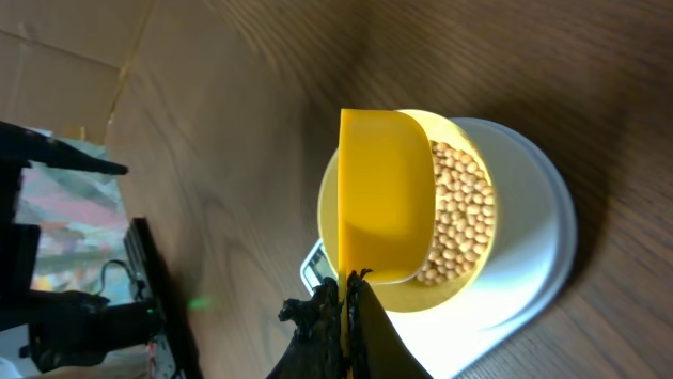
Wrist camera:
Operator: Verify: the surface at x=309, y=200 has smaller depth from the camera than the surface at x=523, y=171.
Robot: No.
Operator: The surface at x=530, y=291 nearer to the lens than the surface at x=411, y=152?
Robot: No.
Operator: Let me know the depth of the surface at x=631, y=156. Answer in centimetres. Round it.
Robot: Close to 20 centimeters.
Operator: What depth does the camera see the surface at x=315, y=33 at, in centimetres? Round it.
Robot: Roughly 38 centimeters.
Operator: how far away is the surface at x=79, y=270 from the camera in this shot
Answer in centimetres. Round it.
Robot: That's 109 centimeters.
